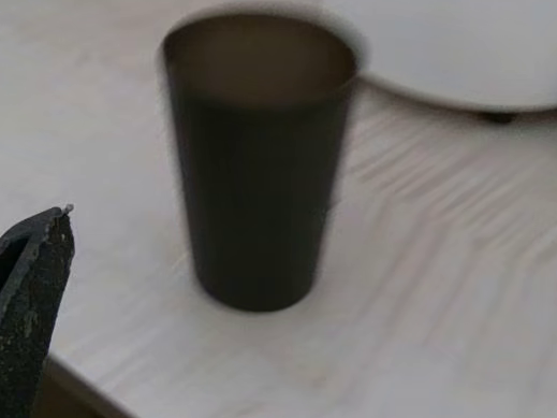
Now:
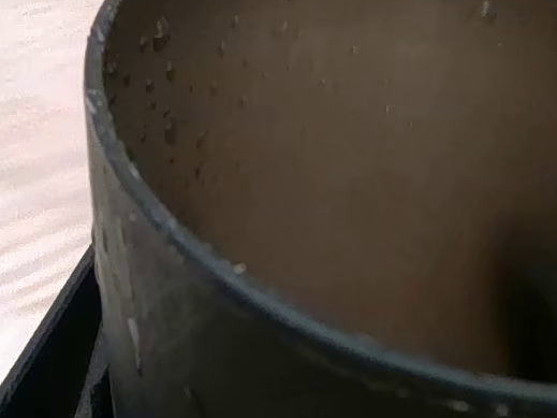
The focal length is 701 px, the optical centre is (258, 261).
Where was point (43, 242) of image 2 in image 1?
hidden
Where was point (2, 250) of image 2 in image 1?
hidden
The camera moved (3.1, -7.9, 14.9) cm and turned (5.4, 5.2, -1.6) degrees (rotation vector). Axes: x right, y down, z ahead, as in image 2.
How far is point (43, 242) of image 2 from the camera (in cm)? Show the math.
Same point in image 1: hidden, so can't triangulate
Depth ≈ 35.8 cm
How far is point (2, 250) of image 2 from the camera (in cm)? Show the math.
Same point in image 1: hidden, so can't triangulate
Depth ≈ 35.0 cm
